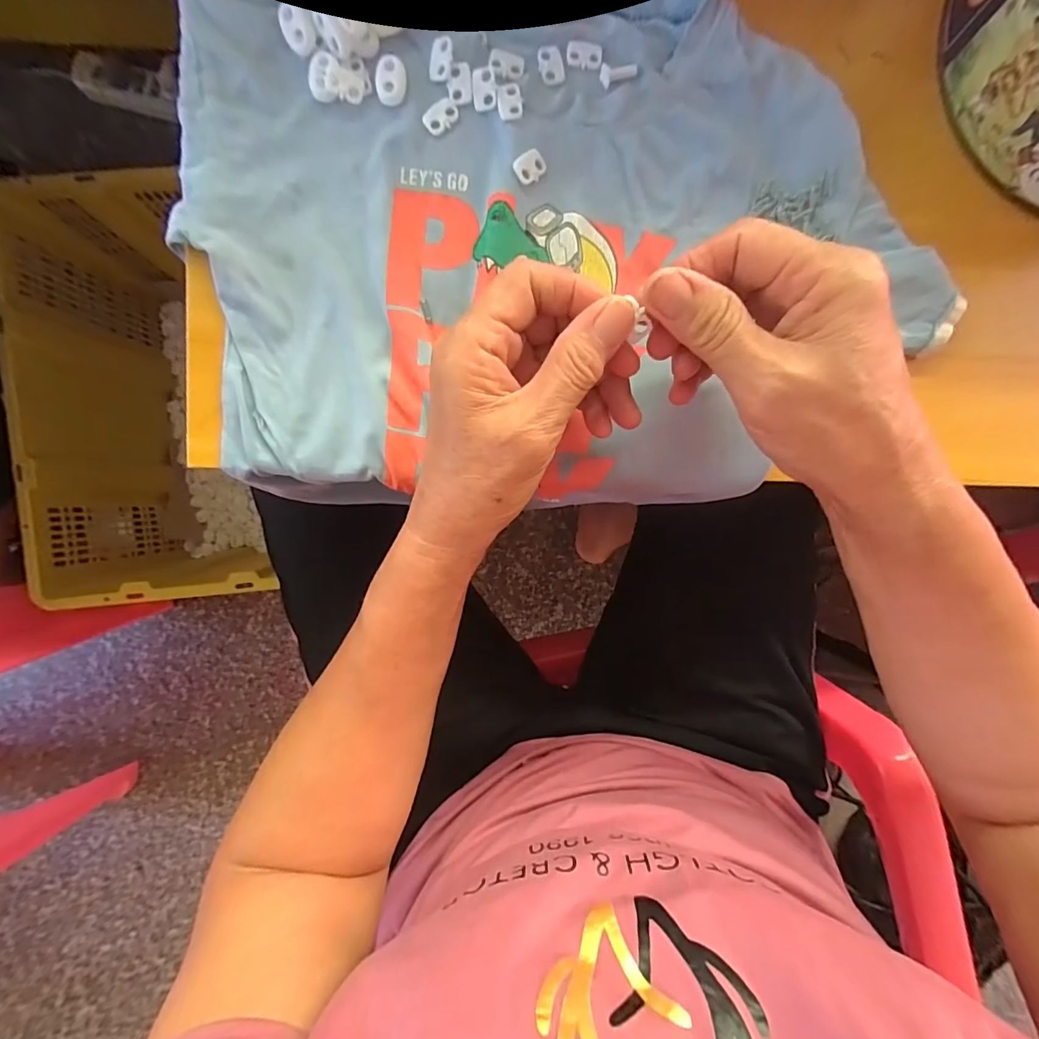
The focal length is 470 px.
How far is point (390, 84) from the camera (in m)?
0.240
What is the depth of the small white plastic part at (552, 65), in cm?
24.7
